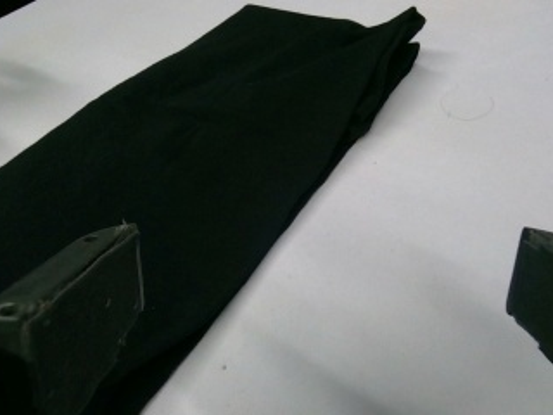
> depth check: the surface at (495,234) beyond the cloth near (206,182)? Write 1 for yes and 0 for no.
0
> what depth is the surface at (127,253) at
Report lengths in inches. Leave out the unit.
3
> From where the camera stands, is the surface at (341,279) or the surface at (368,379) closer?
surface at (368,379)
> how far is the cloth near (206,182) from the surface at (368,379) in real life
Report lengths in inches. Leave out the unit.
5
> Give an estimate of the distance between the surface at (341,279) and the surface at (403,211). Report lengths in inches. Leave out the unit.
2
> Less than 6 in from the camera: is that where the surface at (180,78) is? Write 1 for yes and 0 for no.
0
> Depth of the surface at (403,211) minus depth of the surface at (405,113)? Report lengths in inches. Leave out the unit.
-2
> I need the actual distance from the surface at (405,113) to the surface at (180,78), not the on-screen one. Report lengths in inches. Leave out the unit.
7
